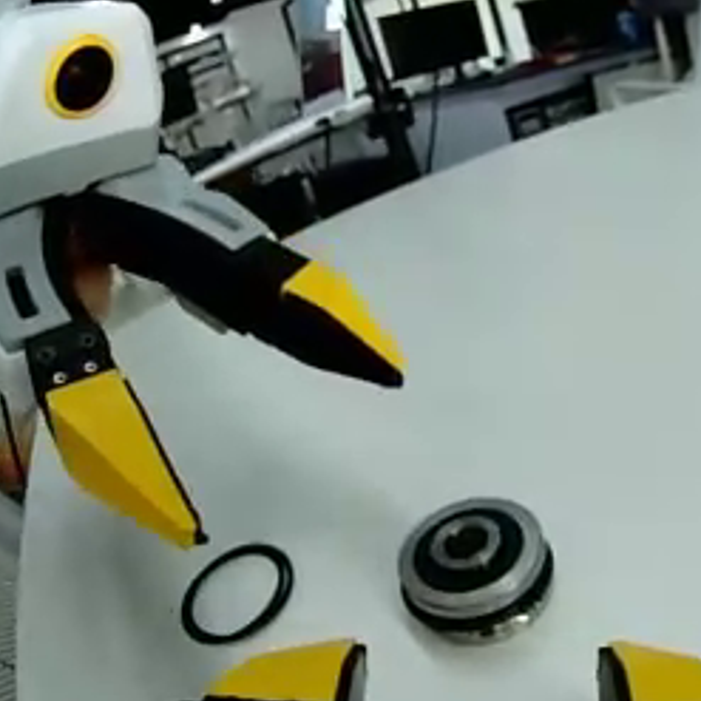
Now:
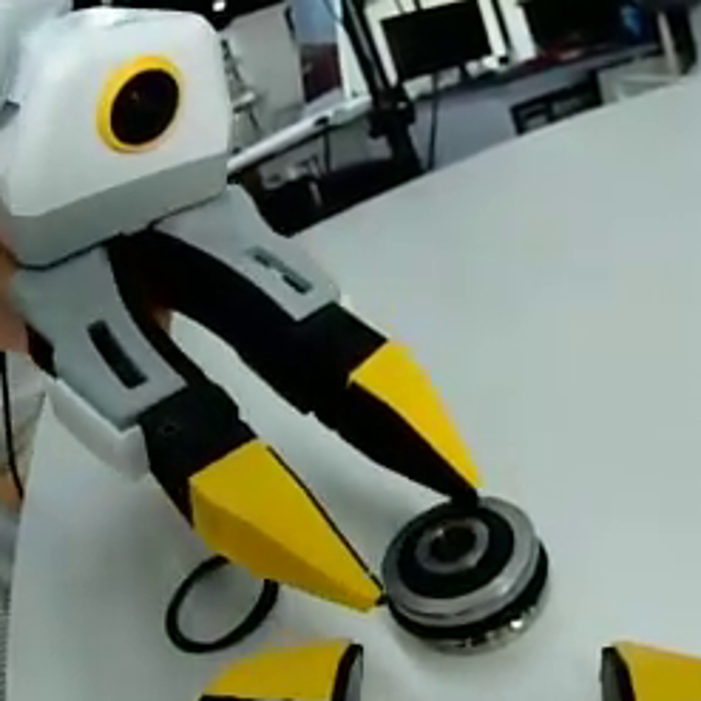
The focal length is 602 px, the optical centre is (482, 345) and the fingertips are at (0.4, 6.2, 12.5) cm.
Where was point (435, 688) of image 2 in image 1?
[445, 679]
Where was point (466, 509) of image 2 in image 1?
[479, 508]
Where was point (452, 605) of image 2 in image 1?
[463, 599]
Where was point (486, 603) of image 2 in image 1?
[495, 598]
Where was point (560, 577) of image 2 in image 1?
[564, 575]
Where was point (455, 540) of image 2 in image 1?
[468, 538]
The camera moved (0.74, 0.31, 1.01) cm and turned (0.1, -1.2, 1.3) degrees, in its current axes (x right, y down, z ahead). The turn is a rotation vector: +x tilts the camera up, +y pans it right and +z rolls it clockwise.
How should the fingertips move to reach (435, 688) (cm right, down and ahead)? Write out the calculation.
Match in image 1: (445, 679)
Lens distortion: too large to triangulate
Depth: about 13.1 cm
Right of the camera: about -1.2 cm
Down from the camera: about 8.4 cm
Offset = (right, down, depth) - fingertips = (-1.2, 8.4, 13.1) - (0.4, 6.2, 12.5) = (-1.6, 2.2, 0.6) cm
Would the fingertips close on that exact spot? no
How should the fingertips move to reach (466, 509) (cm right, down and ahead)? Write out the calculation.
Match in image 1: (479, 508)
Lens distortion: small
Corrected for the turn = (479, 508) rotated by (-0.1, 1.2, -1.3) degrees = (495, 509)
Disparity in x = 495 - 466 = 29 px
Pixels from centre = 495 - 482 = 13 px
Depth = (focal length * move right - pixels from centre * move ahead) / disparity = (602 * 0.74 - 13 * 1.01) / 29 = (445.48 - 13.13) / 29 = 432.35 / 29 = 14.9 cm
Right of the camera = (x - centre x) * depth / focal length = (466 - 482) * 14.9 / 602 = -0.4 cm
Down from the camera = (y - centre y) * depth / focal length = (509 - 345) * 14.9 / 602 = 4.1 cm
Offset = (right, down, depth) - fingertips = (-0.4, 4.1, 14.9) - (0.4, 6.2, 12.5) = (-0.8, -2.1, 2.4) cm
Would the fingertips close on that exact spot? no
